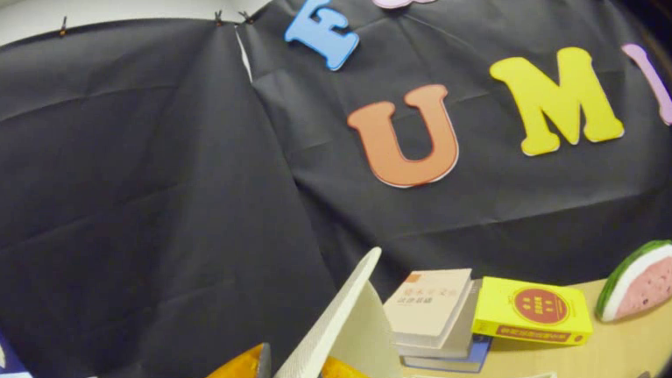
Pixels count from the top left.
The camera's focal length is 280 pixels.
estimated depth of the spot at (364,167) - 948 millimeters.
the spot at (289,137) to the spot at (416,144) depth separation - 190 millimeters.
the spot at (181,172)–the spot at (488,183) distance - 899 millimeters.
